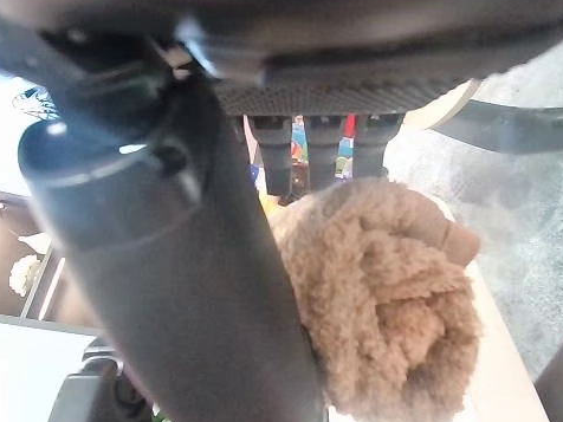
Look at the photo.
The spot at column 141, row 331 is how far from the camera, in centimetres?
6.7
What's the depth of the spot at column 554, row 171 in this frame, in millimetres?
634
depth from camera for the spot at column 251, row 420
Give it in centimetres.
8.4
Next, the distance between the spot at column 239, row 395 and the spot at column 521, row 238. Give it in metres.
0.762
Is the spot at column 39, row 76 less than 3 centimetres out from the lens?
no
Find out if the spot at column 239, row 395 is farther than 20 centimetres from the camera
no
